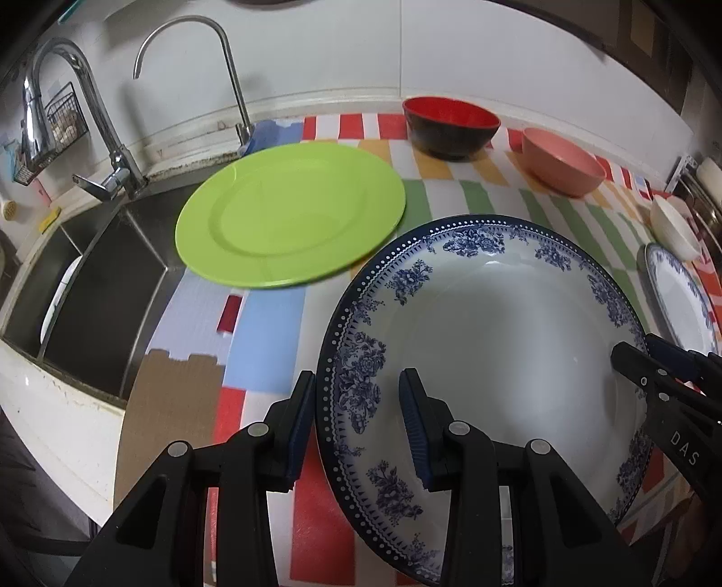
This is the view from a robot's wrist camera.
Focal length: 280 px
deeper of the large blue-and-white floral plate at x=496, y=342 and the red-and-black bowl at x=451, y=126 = The red-and-black bowl.
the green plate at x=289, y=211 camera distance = 22.5 cm.
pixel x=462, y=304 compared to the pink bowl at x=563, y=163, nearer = Pixel x=462, y=304.
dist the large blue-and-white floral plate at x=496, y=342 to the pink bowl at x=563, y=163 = 23.6 cm.
